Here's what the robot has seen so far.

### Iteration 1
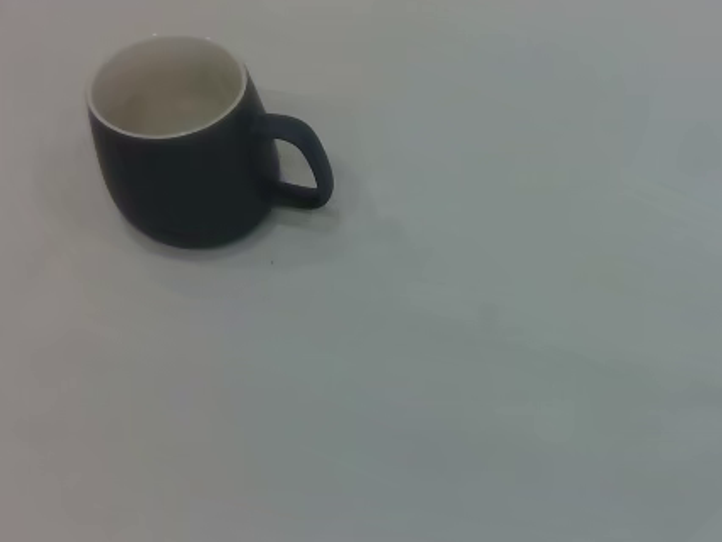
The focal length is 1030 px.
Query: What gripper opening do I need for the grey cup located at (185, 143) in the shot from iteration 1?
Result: Roughly 0.094 m

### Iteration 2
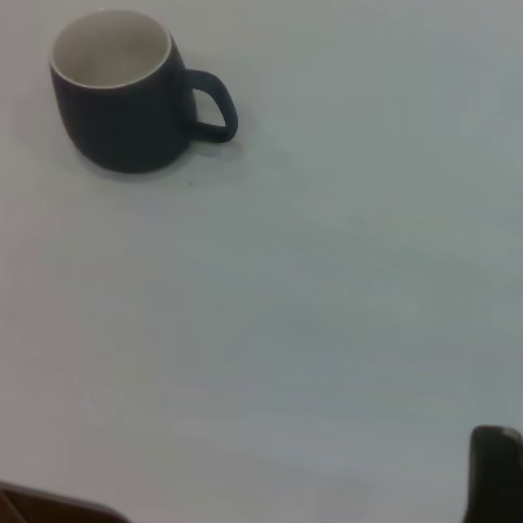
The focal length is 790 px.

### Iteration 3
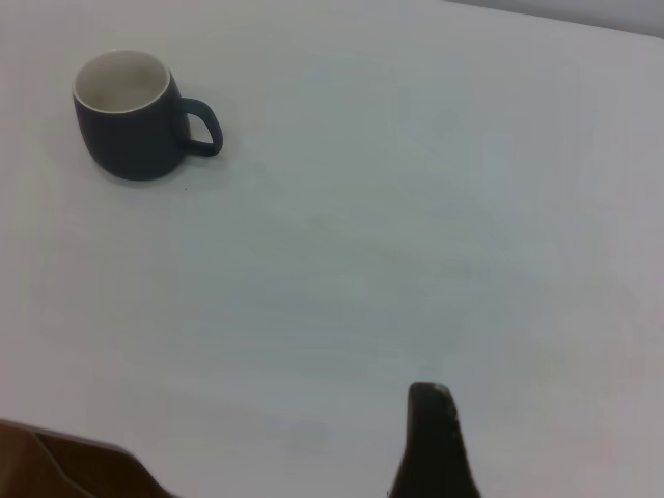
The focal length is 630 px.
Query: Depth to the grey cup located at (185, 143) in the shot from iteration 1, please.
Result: Roughly 0.518 m
